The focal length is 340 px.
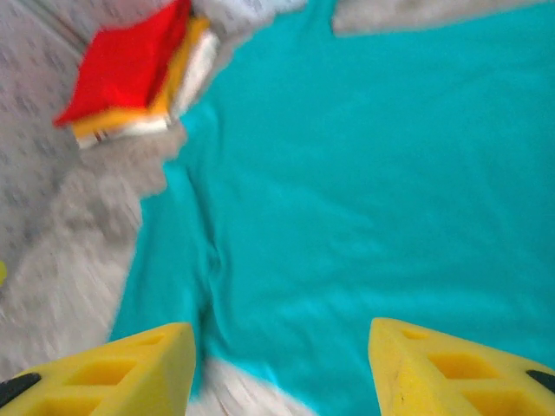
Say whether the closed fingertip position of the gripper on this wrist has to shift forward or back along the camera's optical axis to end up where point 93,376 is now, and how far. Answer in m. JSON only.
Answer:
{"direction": "back", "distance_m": 0.023}

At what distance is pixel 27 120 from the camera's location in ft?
2.184

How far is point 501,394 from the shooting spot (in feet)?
0.192

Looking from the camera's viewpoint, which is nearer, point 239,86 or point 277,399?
point 277,399

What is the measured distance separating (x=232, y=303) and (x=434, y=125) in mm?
262

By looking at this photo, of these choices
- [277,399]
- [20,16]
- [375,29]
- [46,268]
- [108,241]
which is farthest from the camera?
[20,16]

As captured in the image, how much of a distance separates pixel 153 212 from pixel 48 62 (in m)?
0.488

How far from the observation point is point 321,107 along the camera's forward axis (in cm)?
40.0

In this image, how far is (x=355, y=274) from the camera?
0.296m

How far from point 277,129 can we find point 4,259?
0.600 m

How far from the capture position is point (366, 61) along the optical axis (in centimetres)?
39.7

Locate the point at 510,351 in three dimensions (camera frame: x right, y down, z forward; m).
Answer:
(0.155, 0.096, 0.224)

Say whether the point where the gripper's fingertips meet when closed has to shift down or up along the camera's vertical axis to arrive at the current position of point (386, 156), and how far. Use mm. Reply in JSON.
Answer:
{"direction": "up", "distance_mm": 86}

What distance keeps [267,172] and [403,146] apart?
0.494 feet

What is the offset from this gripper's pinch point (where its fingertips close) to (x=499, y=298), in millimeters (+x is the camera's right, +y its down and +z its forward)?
(157, 29, 147)

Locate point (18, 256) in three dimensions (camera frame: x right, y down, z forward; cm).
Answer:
(-46.9, 8.6, 60.4)

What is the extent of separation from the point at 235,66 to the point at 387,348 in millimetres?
516

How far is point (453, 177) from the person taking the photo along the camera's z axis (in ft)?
0.956

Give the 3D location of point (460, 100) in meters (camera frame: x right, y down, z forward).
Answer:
(0.172, -0.103, 0.319)

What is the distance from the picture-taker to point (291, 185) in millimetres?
368

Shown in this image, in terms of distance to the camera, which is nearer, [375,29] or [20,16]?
[375,29]

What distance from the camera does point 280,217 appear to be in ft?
1.174

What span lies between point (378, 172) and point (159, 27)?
1.437ft

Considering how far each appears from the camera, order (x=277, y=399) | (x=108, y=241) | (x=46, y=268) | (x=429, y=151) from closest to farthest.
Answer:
1. (x=277, y=399)
2. (x=429, y=151)
3. (x=108, y=241)
4. (x=46, y=268)

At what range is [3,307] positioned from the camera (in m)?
0.556

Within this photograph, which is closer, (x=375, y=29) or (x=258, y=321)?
(x=258, y=321)

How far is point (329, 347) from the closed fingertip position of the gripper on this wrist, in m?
0.207
